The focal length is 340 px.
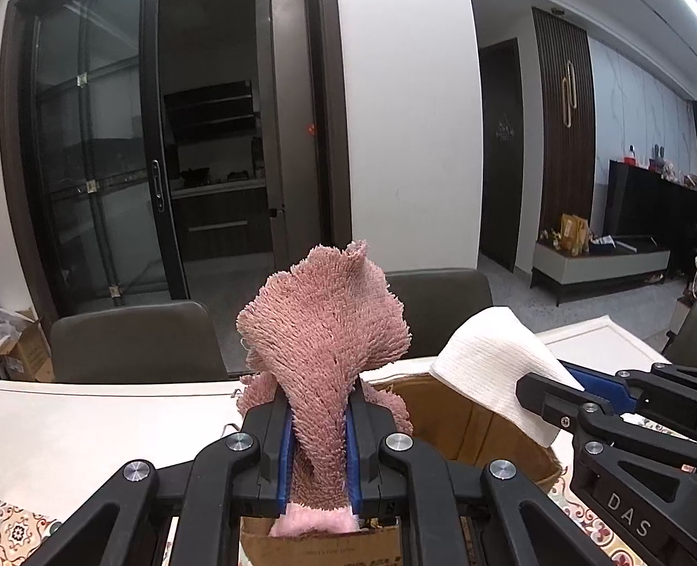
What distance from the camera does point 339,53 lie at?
1046 millimetres

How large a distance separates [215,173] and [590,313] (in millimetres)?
3575

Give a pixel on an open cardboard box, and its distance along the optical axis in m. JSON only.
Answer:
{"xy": [487, 434], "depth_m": 0.301}

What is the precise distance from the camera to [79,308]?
4.190 ft

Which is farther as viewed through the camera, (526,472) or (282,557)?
(526,472)

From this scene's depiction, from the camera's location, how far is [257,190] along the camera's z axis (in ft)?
9.857

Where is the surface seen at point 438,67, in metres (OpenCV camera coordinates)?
(0.378, -0.854, 1.125)

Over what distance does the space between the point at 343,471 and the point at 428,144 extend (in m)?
1.339

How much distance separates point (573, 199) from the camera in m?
2.297

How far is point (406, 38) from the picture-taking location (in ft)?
3.478

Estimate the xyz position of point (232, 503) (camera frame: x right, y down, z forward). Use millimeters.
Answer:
(-24, 47, 58)

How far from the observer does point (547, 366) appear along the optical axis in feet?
0.471

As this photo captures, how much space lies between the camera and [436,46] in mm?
1088

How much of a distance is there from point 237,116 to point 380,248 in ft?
7.815

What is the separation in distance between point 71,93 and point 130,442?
1477 millimetres

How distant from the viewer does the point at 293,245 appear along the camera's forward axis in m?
1.526

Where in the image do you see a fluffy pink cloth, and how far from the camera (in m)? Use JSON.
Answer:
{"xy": [322, 342], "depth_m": 0.110}

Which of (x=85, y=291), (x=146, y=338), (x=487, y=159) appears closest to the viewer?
(x=146, y=338)

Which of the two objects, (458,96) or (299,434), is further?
(458,96)
